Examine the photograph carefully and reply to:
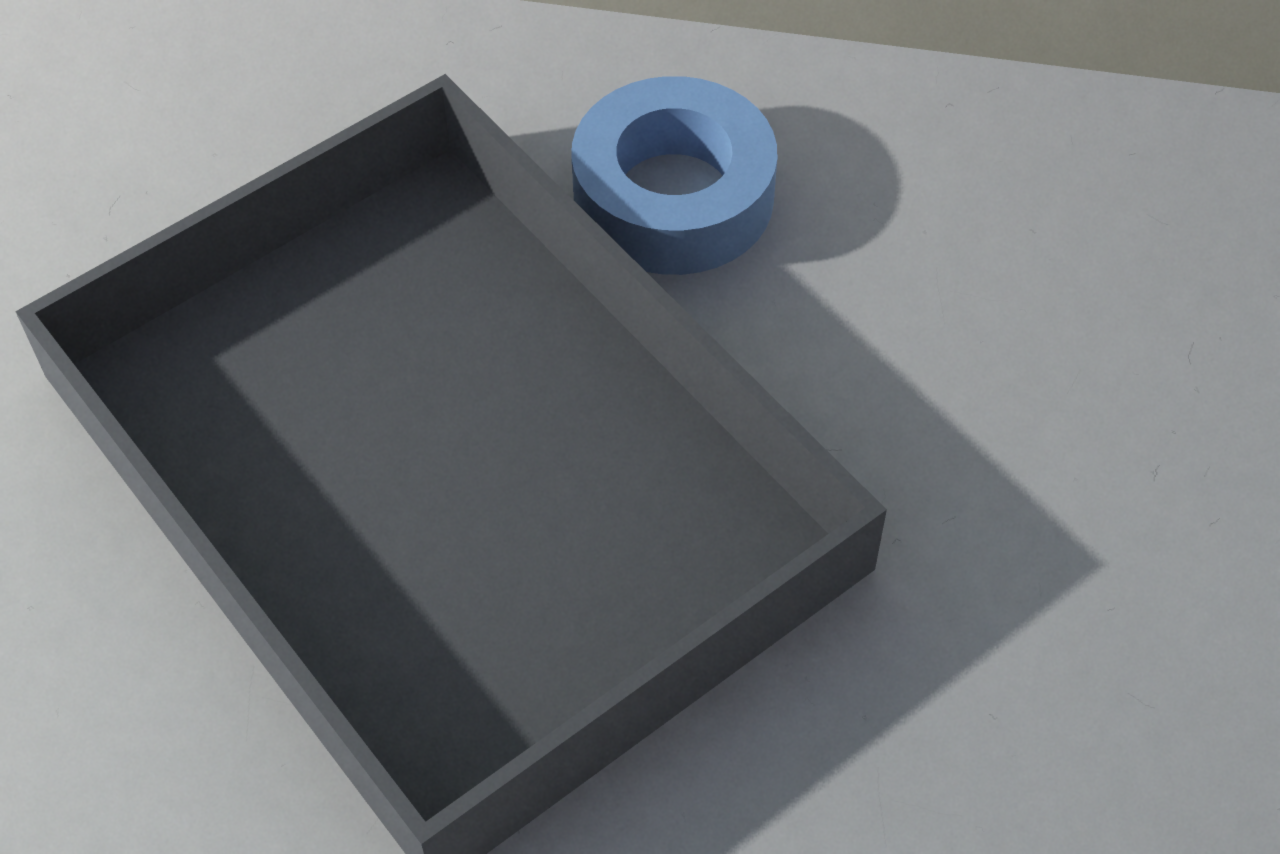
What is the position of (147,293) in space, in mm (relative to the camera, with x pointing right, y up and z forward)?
(-130, 35, 501)

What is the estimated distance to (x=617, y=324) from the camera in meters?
0.508

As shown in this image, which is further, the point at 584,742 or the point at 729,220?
the point at 729,220

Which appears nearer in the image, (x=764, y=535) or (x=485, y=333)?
(x=764, y=535)

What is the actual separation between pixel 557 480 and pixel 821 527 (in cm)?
6.8

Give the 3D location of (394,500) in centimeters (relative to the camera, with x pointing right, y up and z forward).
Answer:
(-6.2, -1.9, 47.7)

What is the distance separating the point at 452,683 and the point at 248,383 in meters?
0.105

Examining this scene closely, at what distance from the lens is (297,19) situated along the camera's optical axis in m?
0.577

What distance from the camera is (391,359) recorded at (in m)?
0.502

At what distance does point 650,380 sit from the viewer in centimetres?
49.7

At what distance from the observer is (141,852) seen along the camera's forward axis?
42.9cm

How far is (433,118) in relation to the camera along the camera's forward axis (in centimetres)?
52.9

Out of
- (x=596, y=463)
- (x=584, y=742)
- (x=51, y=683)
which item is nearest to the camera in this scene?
(x=584, y=742)

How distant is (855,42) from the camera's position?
57.0 centimetres

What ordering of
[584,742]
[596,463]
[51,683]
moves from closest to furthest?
[584,742], [51,683], [596,463]

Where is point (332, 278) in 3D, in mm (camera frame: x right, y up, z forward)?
(-84, 41, 517)

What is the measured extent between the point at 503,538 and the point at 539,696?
0.146ft

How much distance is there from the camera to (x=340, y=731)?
0.414 metres

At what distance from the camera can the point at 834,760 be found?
0.440 m

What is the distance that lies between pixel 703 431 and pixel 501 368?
0.057 meters

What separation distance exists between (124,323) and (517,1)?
0.163 meters

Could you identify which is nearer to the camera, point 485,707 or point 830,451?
point 485,707

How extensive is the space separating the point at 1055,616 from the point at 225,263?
238mm
